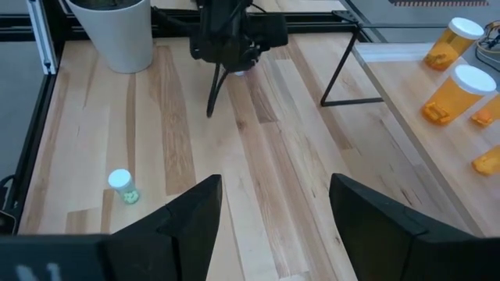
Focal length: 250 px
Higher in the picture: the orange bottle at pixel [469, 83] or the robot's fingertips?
The orange bottle at pixel [469, 83].

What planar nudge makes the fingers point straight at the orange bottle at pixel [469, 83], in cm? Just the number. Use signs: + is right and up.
(23.1, 1.9)

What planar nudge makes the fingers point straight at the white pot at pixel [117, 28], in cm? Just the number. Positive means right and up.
(-23.8, 8.6)

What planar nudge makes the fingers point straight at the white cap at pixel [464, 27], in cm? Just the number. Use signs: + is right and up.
(29.0, 8.3)

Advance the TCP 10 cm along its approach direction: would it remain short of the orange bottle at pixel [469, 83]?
Yep.

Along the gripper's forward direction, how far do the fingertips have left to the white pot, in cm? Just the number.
36.5

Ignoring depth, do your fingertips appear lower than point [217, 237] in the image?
Nope.

